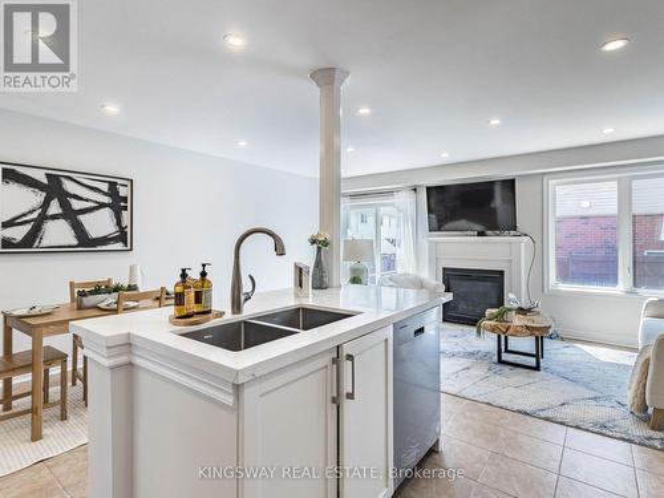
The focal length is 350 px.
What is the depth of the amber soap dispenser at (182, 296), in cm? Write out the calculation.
Edge pixels: (184, 267), (183, 318)
Real span ≈ 20.8 cm
Apparent span = √((184 - 183)² + (318 - 267)²) = 51 px
Depth = focal length · real span / apparent span = 350 · 20.8 / 51 = 142.7 cm
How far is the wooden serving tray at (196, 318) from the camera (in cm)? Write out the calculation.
Edge pixels: (168, 321), (224, 314)
Real span ≈ 22.9 cm
Apparent span = √((224 - 168)² + (321 - 314)²) = 56 px
Depth = focal length · real span / apparent span = 350 · 22.9 / 56 = 143.1 cm
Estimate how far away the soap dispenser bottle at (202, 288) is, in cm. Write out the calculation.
Edge pixels: (203, 262), (203, 314)
Real span ≈ 22.1 cm
Apparent span = 314 - 262 = 52 px
Depth = focal length · real span / apparent span = 350 · 22.1 / 52 = 148.8 cm
